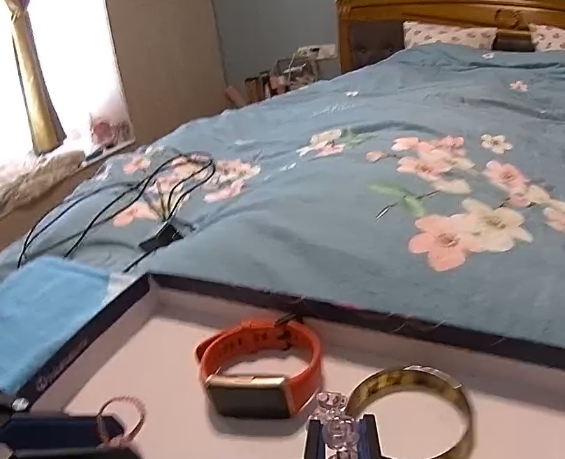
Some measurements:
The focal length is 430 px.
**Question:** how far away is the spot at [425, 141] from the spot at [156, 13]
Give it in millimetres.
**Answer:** ~2282 millimetres.

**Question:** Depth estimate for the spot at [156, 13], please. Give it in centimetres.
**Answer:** ~233.7 centimetres.

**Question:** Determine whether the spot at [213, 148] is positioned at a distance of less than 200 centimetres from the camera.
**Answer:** Yep.

